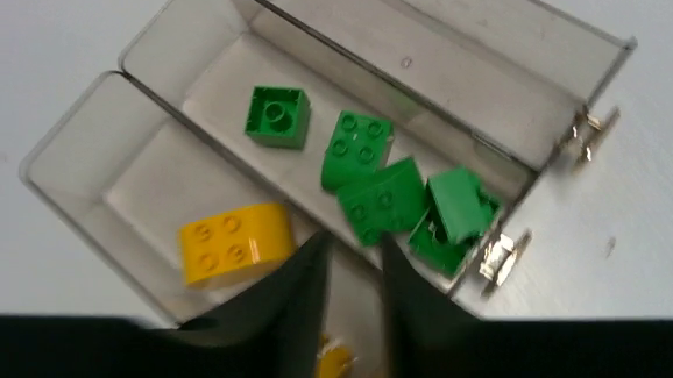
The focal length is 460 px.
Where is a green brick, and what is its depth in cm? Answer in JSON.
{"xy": [387, 201], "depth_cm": 24.3}
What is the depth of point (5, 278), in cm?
29.9
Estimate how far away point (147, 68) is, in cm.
27.1
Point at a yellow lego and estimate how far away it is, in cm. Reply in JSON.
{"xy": [231, 248], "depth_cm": 23.6}
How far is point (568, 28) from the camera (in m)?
0.229
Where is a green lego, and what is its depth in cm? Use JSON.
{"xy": [277, 120], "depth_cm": 27.1}
